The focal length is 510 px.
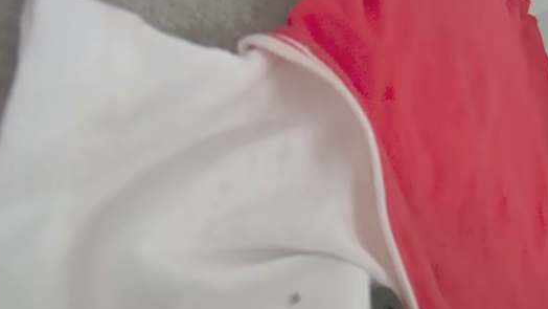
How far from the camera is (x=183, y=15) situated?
0.466 feet

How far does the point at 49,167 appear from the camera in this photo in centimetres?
10.0

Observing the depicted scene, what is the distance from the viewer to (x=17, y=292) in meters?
0.09

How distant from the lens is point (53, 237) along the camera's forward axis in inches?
3.81

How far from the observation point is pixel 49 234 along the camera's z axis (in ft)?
0.32

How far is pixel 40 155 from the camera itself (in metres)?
0.10

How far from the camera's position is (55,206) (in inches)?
3.89

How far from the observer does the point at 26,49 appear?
107 mm

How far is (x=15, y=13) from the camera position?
0.11 metres
